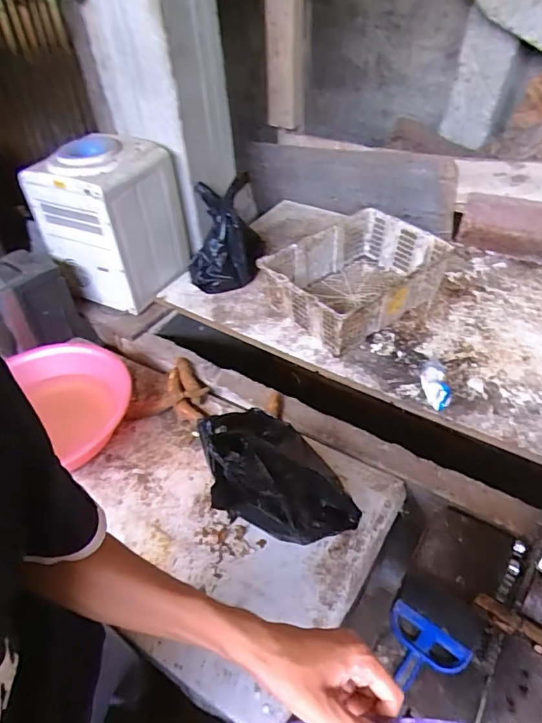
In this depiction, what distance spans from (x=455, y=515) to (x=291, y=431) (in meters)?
0.37

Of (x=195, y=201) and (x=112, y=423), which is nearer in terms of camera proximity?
(x=112, y=423)

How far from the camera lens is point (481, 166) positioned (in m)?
1.49

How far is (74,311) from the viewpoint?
1.42 m

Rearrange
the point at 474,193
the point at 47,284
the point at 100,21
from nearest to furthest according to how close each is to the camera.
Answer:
the point at 100,21, the point at 47,284, the point at 474,193

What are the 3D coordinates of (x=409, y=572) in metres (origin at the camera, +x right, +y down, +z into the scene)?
(0.255, 0.390, 0.905)

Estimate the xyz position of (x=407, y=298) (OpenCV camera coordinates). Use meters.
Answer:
(0.387, -0.179, 1.392)

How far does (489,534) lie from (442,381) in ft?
1.13

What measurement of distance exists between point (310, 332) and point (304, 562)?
1.967 feet

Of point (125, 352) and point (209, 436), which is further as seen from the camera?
point (125, 352)

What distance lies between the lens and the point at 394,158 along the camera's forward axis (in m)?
1.54

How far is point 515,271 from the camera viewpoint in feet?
5.00

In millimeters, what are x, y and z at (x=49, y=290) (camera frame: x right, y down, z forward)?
(-623, -201, 1379)

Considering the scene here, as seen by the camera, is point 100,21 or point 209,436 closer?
point 209,436

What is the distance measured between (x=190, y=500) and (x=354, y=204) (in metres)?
1.22

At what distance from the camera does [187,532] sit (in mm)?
985

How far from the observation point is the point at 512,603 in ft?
2.08

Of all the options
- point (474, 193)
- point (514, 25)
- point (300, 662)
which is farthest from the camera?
point (514, 25)

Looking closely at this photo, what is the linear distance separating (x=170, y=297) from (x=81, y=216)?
32.4cm

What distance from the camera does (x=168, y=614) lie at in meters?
0.40

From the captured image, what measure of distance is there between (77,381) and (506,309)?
1.18 m

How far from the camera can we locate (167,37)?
1121mm

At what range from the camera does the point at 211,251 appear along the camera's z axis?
1417 mm
